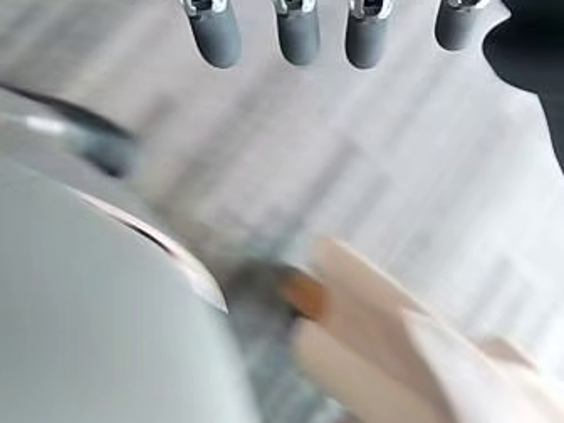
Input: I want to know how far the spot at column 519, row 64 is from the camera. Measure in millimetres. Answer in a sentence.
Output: Seen from the camera, the spot at column 519, row 64 lies at a depth of 64 mm.
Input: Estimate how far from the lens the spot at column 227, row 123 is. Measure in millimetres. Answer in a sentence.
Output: From where the picture was taken, the spot at column 227, row 123 is about 582 mm away.
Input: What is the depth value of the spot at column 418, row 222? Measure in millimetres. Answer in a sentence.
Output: In camera coordinates, the spot at column 418, row 222 has a depth of 712 mm.
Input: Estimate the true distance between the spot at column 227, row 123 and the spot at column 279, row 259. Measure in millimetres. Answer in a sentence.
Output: The actual distance between the spot at column 227, row 123 and the spot at column 279, row 259 is close to 179 mm.
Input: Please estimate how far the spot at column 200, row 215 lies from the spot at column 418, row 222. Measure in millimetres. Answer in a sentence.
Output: The spot at column 200, row 215 and the spot at column 418, row 222 are 310 mm apart.
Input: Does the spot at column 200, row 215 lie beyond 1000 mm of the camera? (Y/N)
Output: N
